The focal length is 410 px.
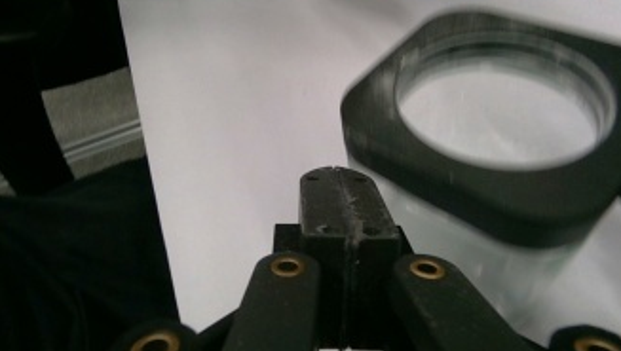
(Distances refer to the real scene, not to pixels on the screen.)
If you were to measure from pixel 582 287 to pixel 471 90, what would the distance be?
0.380ft

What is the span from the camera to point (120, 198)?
334 millimetres

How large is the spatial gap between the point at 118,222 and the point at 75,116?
1.29m

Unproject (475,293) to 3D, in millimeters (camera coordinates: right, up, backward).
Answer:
(25, -18, -65)

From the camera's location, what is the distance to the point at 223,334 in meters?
0.06

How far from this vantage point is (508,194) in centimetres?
9.6

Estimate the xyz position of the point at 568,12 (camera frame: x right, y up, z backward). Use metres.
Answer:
(0.165, 0.105, -0.269)

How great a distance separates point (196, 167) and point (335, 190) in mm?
152

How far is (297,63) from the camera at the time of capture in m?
0.27

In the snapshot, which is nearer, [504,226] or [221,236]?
[504,226]

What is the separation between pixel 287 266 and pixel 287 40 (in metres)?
0.24

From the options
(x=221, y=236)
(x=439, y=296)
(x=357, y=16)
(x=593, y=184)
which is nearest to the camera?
(x=439, y=296)

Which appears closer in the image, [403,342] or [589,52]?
[403,342]

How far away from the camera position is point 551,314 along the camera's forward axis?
159 millimetres

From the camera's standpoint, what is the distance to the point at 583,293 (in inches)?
6.35

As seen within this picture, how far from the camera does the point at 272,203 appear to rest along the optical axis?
0.21m

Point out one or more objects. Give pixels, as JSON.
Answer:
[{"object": "container", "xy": [506, 164]}]

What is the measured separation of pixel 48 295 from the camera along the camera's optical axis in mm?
274
